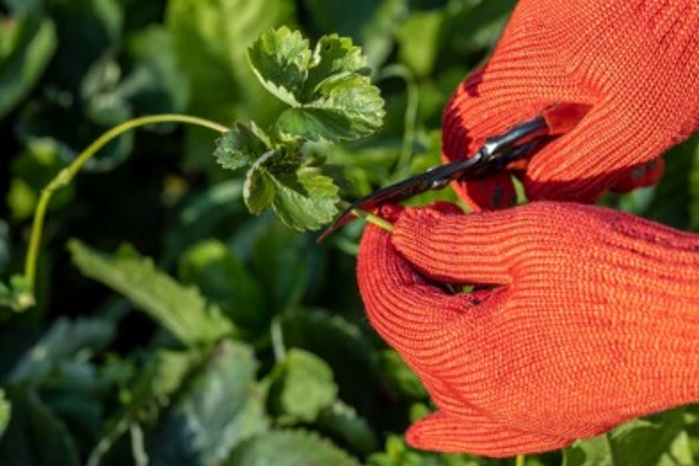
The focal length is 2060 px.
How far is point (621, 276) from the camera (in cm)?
71.2
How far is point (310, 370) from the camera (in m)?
1.015
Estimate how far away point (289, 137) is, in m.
0.754
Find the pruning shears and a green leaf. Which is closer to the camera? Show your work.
Pruning shears: at (470, 166), depth ≈ 79.9 cm
Green leaf: at (155, 294), depth ≈ 107.5 cm
Depths: 79.9 < 107.5
Closer to the camera: pruning shears
